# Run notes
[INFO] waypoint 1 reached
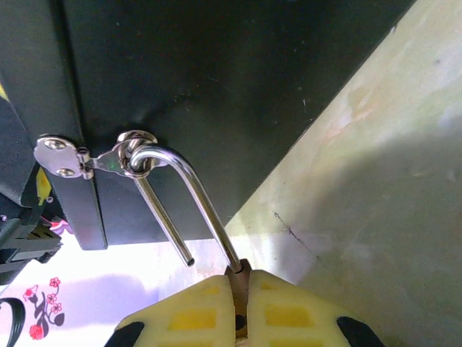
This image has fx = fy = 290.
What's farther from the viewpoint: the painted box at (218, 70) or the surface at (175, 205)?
The surface at (175, 205).
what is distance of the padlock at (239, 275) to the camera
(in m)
0.088 metres.
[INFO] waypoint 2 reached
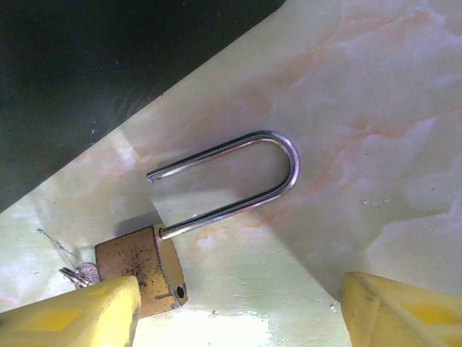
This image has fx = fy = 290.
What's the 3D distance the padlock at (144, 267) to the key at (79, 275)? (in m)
0.039 metres.
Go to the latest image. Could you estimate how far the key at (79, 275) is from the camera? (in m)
0.117 metres.
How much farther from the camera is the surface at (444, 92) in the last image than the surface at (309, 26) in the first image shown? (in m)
0.021 metres.
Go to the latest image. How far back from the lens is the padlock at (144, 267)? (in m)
0.098 metres.
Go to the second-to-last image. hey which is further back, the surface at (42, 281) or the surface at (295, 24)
The surface at (42, 281).
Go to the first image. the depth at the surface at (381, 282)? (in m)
0.070 metres.
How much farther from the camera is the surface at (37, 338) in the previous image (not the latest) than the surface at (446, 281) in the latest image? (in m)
0.481 metres.
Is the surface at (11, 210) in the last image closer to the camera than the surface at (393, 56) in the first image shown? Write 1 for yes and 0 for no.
0
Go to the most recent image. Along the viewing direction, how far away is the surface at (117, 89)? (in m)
0.094 metres.
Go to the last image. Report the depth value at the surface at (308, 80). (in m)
0.096 metres.
